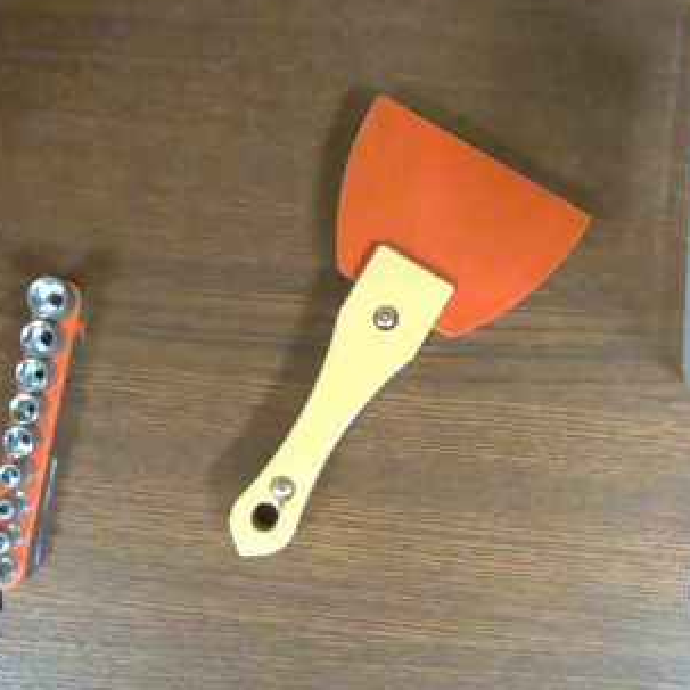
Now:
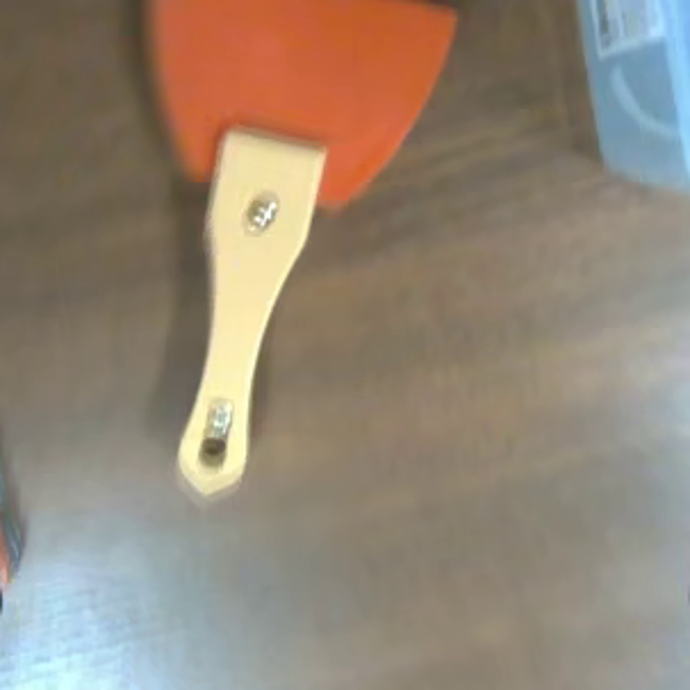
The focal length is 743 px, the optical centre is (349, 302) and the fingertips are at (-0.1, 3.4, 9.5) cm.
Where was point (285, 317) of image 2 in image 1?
[370, 417]
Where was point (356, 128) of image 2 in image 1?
[483, 280]
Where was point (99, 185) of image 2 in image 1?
[256, 257]
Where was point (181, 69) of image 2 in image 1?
[360, 189]
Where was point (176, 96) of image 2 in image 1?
[346, 209]
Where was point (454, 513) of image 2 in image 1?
[462, 660]
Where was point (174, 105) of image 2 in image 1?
[341, 215]
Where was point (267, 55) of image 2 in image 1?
[429, 202]
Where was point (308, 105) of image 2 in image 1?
[450, 250]
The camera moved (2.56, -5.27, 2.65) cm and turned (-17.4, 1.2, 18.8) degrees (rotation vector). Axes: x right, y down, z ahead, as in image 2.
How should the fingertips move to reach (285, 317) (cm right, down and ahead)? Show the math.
Match in image 1: (370, 417)
Lens distortion: small
Corrected for the turn = (370, 417) rotated by (17.4, -1.2, -18.8) degrees = (354, 183)
Shift in y = 183 − 317 = -134 px
Pixels from centre = 183 − 302 = -119 px
Depth = (focal length × move down − pixels from centre × move ahead) / shift = (743 × (-5.27) − (-119) × 2.65) / (-134) = (-3915.61 − (-315.35)) / (-134) = -3600.26 / (-134) = 26.9 cm
Right of the camera = (x − centre x) × depth / focal length = (285 − 349) × 26.9 / 743 = -2.3 cm
Down from the camera = (y − centre y) × depth / focal length = (317 − 302) × 26.9 / 743 = 0.5 cm
From the fingertips = (right, down, depth) − fingertips = (-2.3, 0.5, 26.9) − (-0.1, 3.4, 9.5) = (-2.2, -2.9, 17.4) cm
Between the fingers? no
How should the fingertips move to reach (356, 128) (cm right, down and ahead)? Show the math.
Match in image 1: (483, 280)
Lens distortion: small
Corrected for the turn = (483, 280) rotated by (17.4, -1.2, -18.8) degrees = (422, 6)
Shift in y = 6 − 128 = -122 px
Pixels from centre = 6 − 302 = -296 px
Depth = (focal length × move down − pixels from centre × move ahead) / shift = (743 × (-5.27) − (-296) × 2.65) / (-122) = (-3915.61 − (-784.4)) / (-122) = -3131.21 / (-122) = 25.7 cm
Right of the camera = (x − centre x) × depth / focal length = (356 − 349) × 25.7 / 743 = 0.2 cm
Down from the camera = (y − centre y) × depth / focal length = (128 − 302) × 25.7 / 743 = -6.0 cm
From the fingertips = (right, down, depth) − fingertips = (0.2, -6.0, 25.7) − (-0.1, 3.4, 9.5) = (0.3, -9.4, 16.2) cm
Between the fingers? no
